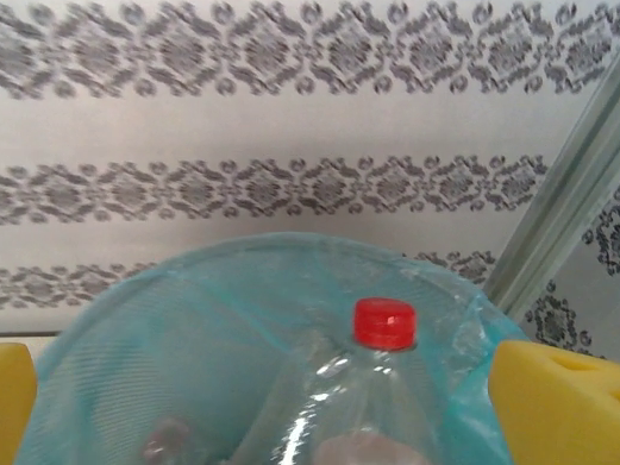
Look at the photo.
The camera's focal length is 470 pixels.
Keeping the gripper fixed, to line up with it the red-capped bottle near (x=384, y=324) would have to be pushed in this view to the left.
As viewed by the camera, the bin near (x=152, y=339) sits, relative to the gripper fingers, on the left.
